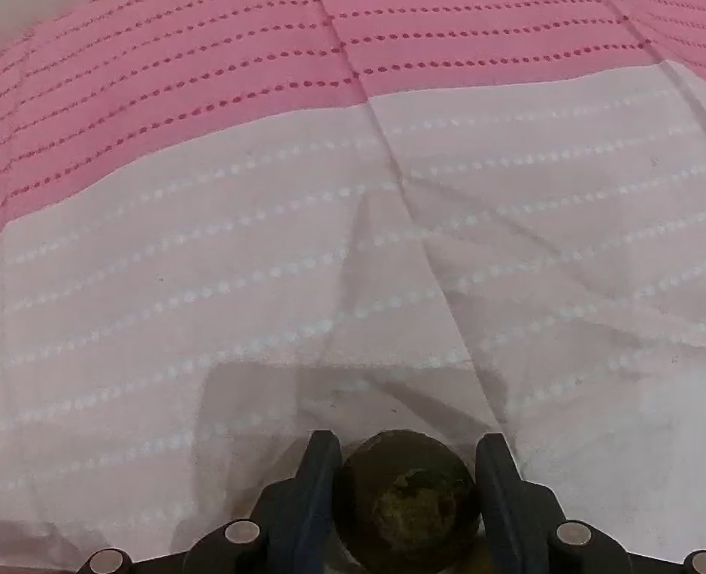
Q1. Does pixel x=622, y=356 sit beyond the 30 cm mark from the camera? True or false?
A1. False

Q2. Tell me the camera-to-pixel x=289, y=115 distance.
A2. About 16.3 cm

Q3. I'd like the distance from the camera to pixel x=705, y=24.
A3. About 19.2 cm

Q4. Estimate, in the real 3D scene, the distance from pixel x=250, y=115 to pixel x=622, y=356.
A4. About 15.6 cm

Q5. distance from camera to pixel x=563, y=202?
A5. About 14.8 cm

